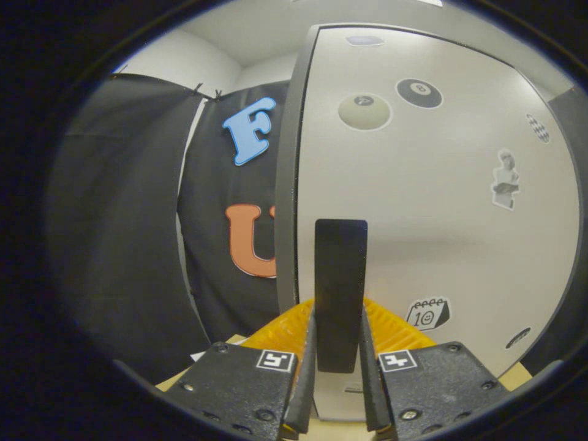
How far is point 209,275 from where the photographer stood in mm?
891

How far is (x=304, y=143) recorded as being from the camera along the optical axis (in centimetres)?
17.2

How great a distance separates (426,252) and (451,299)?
66 mm

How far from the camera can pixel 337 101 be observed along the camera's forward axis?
0.166 m

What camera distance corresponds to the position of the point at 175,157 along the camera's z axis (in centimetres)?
88.0

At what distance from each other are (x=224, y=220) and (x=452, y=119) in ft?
2.923

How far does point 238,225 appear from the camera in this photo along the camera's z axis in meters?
0.837

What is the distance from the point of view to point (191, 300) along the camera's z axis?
93.7cm

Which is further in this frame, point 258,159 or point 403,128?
point 258,159

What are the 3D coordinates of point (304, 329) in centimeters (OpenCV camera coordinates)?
(0.3, 7.3, 9.9)

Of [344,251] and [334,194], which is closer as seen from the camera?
[344,251]

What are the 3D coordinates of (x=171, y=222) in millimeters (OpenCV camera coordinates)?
(-657, 10, 893)

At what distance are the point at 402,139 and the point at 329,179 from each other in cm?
8.2

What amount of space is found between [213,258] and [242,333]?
47.0 centimetres

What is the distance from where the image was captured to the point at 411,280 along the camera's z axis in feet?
0.459

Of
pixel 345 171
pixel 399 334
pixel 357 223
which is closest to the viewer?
pixel 399 334

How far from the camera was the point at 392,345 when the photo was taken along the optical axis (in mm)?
68
